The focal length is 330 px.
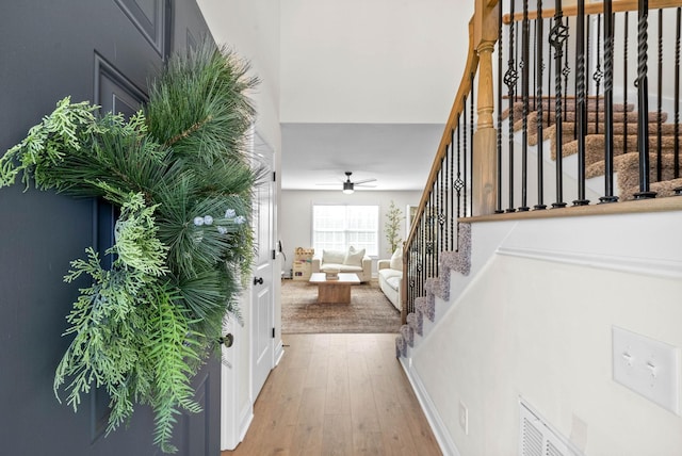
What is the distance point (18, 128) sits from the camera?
385 mm

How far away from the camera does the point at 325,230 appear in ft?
29.8

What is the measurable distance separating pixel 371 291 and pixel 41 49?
6.80m

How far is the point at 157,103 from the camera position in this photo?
0.55 m

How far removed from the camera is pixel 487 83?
157 cm

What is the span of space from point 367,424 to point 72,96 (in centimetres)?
237

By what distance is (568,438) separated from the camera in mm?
964

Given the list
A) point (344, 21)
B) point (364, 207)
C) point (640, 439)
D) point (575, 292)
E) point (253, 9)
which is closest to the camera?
point (640, 439)

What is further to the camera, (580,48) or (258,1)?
(258,1)

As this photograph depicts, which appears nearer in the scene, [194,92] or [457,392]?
[194,92]

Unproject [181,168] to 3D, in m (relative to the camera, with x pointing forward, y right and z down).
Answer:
(0.52, -0.25, -0.09)

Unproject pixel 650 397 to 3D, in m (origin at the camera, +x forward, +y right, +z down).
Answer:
(0.71, 0.67, 0.37)

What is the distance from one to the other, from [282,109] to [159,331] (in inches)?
126

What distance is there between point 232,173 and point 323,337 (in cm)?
371

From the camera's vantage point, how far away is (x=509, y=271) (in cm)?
130

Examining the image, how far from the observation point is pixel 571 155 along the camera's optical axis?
146cm

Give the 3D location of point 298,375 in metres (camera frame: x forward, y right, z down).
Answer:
(2.94, -0.38, 1.32)

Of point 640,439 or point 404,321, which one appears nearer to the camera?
point 640,439

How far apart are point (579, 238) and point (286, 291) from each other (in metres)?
6.34

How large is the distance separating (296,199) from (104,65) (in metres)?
8.51

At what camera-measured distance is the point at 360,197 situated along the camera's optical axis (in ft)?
29.5

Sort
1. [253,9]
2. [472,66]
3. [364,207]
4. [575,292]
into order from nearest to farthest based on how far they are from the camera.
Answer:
[575,292]
[472,66]
[253,9]
[364,207]

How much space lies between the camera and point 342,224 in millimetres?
9109
